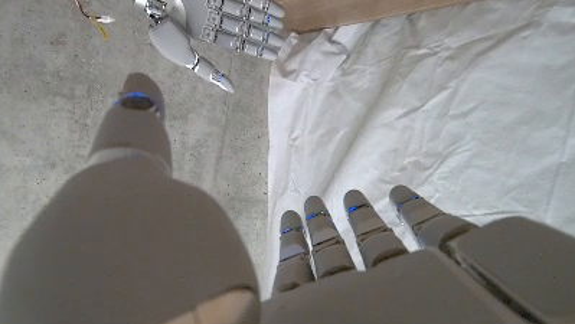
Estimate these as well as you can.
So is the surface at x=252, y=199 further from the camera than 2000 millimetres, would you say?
Nope.

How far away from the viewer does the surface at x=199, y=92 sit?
92.2 centimetres.

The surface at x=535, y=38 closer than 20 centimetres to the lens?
Nope.

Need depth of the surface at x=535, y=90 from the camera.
51.1 centimetres.

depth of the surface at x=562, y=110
48.3 centimetres.

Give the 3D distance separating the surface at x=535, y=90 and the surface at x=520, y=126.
4.9 centimetres.

